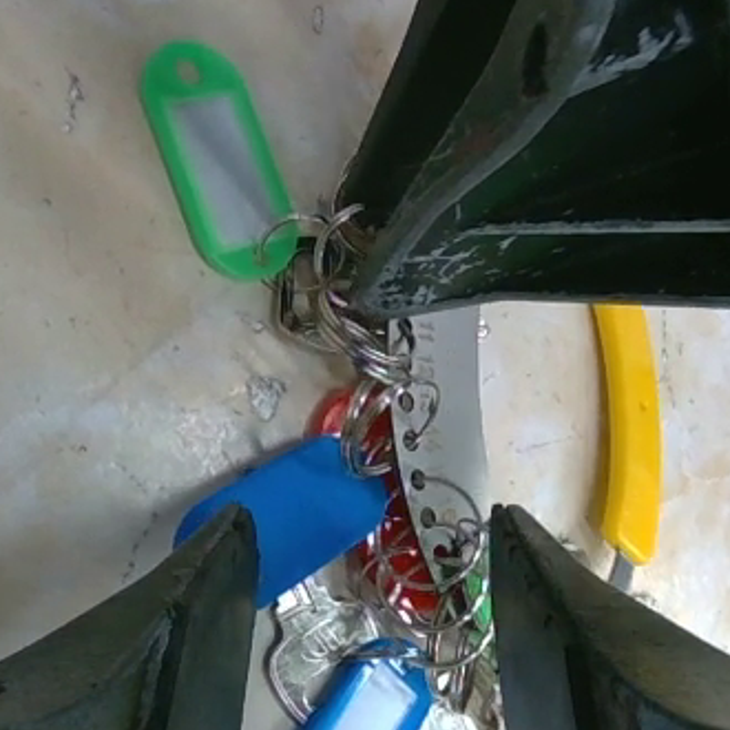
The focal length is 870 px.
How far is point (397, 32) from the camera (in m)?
0.201
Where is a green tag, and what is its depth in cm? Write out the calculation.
Pixel: (217, 160)
Edge pixels: (174, 43), (262, 277)
Apparent size = √((262 - 174)² + (277 - 43)²) = 250 px
True size ≈ 4.8 cm
Distance from the camera = focal length · true size / apparent size = 870 · 4.8 / 250 = 16.7 cm
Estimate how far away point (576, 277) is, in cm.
15.5
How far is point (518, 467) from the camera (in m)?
0.211
